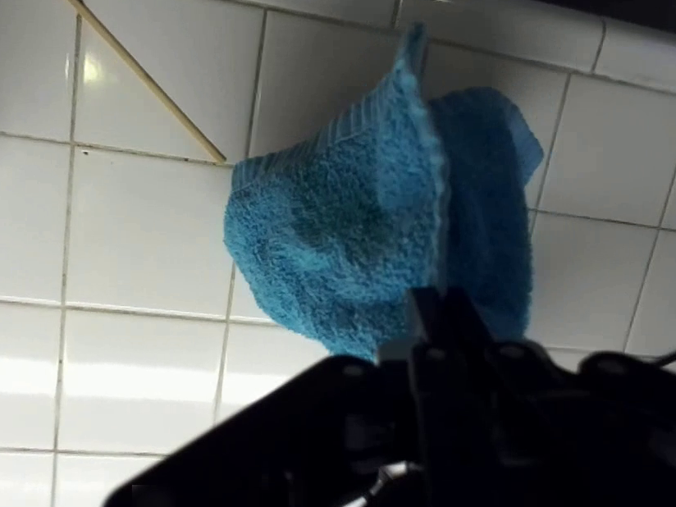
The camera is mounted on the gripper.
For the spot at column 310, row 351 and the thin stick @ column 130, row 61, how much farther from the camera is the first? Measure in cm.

7.7 cm

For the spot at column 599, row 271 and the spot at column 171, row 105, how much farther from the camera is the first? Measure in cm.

9.9 cm

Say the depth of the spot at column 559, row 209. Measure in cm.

46.7 cm

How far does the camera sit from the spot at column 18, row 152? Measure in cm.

38.2 cm

